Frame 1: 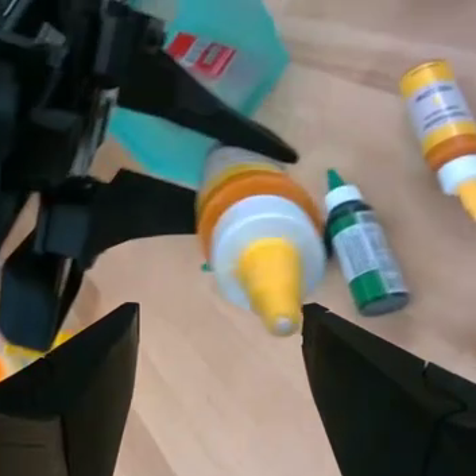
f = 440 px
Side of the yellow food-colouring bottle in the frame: right.
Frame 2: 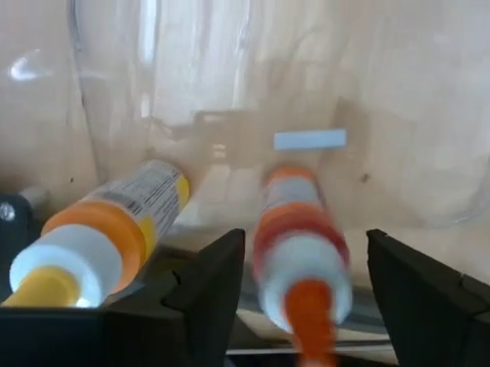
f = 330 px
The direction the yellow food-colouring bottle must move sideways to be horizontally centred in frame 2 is right.
